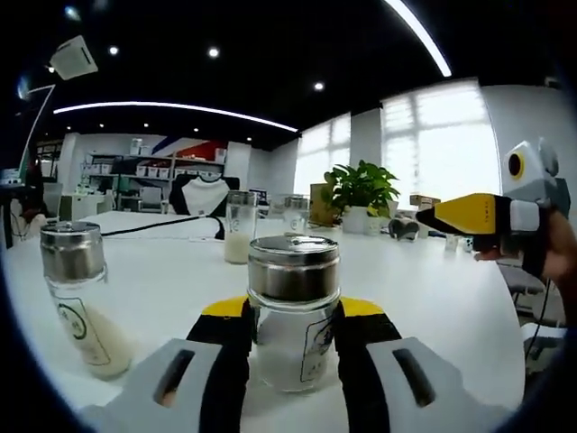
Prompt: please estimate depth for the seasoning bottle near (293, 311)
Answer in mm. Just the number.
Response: 79

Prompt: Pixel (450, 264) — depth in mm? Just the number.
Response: 355

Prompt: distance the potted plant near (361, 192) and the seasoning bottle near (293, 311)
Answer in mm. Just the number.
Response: 833

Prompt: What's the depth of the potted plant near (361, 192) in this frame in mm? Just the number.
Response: 838

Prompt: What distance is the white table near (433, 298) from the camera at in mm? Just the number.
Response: 196

